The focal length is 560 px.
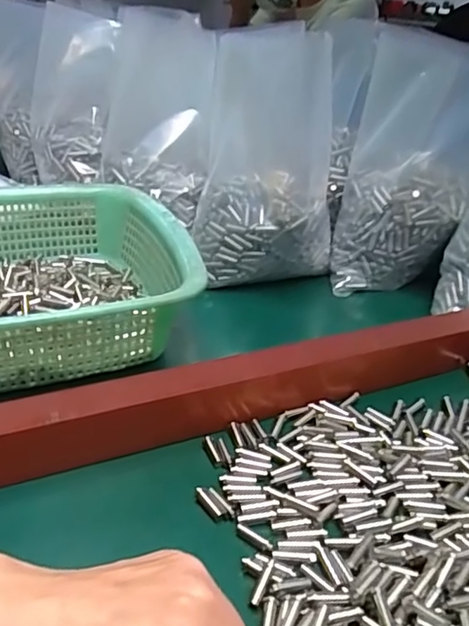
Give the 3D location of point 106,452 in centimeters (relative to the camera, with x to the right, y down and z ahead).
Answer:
(-7.5, 8.1, 32.9)

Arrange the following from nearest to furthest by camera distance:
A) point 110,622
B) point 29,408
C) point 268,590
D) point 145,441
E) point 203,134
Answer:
1. point 110,622
2. point 268,590
3. point 29,408
4. point 145,441
5. point 203,134

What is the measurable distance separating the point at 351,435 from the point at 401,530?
7.0 cm

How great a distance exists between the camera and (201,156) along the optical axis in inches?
22.37

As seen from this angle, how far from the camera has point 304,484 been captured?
323 millimetres

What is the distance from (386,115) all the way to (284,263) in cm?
16.3

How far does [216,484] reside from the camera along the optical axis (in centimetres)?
31.9

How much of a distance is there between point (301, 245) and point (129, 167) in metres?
0.19

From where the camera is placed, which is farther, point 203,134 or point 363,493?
point 203,134

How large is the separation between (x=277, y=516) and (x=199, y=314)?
0.849 feet

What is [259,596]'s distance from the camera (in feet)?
0.86

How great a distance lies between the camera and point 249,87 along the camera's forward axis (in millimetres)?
507

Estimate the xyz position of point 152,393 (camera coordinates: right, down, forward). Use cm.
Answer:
(-4.8, 4.6, 32.6)

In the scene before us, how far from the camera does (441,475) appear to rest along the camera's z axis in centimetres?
33.3

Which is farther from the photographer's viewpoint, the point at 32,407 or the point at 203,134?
the point at 203,134

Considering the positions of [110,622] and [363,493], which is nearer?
[110,622]

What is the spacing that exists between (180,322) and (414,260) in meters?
0.23

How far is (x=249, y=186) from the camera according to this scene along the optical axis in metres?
0.53

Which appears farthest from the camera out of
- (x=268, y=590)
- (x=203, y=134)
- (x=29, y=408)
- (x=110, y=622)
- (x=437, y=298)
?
(x=203, y=134)

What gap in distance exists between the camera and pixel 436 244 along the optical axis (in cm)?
52.1

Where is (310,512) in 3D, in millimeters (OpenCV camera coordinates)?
(40, 106, 304)

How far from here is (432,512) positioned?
0.31m

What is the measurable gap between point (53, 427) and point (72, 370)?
0.08 meters
